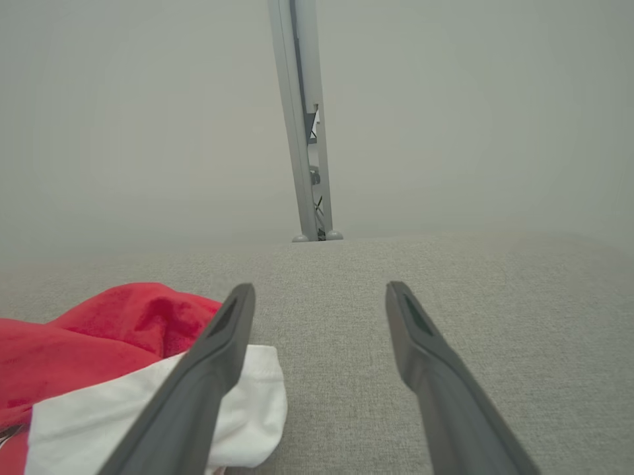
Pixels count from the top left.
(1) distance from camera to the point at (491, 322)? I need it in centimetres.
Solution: 25.5cm
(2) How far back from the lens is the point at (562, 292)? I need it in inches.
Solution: 11.2in
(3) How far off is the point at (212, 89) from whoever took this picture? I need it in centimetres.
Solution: 61.4cm
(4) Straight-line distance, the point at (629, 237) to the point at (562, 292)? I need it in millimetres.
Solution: 632mm
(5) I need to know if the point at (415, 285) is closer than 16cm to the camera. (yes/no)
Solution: no
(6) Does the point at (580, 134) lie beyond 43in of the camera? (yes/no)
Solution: no
